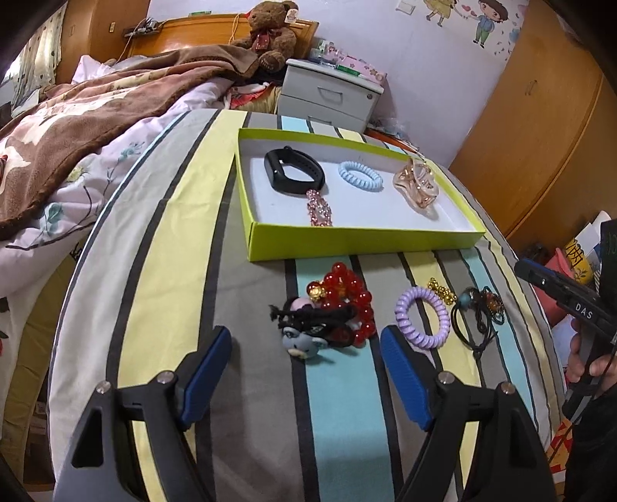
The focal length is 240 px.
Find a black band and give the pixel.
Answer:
(293,170)

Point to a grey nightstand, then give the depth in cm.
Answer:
[327,96], 77.3 cm

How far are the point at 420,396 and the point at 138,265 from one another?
0.166 meters

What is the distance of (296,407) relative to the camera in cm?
10.7

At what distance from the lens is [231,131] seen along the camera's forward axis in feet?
0.882

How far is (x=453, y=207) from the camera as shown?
0.276 metres

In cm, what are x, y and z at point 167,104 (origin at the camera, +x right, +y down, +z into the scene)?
(-34.3, -39.9, 41.4)

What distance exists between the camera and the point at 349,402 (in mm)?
115

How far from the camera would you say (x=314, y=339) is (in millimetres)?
114

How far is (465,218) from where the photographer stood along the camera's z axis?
259 millimetres

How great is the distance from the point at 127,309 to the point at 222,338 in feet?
0.214

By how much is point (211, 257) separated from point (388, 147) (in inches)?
15.85

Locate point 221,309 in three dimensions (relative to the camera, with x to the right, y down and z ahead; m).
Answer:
(-0.048, 0.025, 0.129)

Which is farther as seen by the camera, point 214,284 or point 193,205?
point 193,205

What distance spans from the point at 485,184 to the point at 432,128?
1.791ft

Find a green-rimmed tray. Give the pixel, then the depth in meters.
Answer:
(358, 241), 0.168 meters

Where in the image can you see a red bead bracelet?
(347, 301)

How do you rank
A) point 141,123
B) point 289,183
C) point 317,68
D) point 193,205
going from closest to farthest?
point 193,205 < point 289,183 < point 141,123 < point 317,68

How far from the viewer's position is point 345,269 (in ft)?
0.495

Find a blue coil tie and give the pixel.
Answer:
(361,175)

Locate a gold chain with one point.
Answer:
[441, 289]

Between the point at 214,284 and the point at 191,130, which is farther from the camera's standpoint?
the point at 191,130

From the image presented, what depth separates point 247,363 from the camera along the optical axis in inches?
4.52
